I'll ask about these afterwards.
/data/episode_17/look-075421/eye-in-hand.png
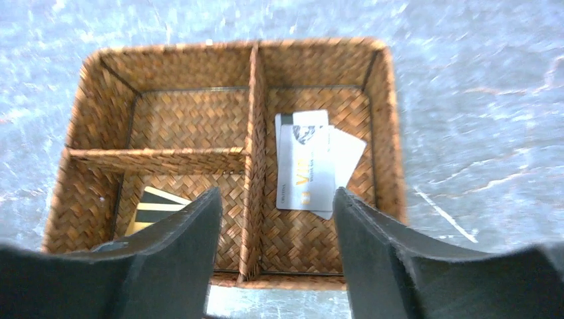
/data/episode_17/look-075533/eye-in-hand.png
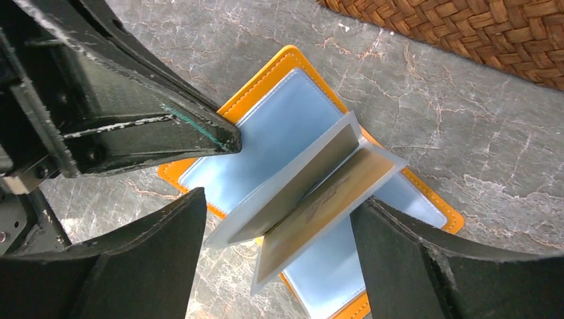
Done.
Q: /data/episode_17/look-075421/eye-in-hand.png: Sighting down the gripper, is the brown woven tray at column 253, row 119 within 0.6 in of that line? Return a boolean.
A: False
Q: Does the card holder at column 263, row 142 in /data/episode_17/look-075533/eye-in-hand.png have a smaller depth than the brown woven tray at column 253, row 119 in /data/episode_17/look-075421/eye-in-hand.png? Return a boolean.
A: True
